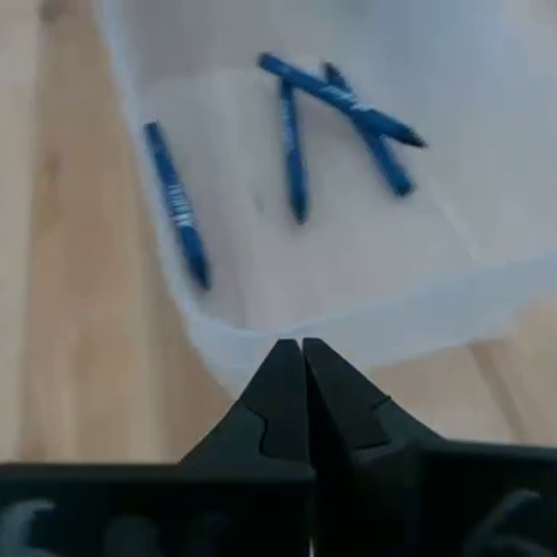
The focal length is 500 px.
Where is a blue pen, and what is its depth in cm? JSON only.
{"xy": [177, 201], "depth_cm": 20.7}
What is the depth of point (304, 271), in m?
0.19
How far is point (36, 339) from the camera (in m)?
0.18
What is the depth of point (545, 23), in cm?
28.6
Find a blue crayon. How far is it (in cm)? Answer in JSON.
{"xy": [339, 98], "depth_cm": 23.3}
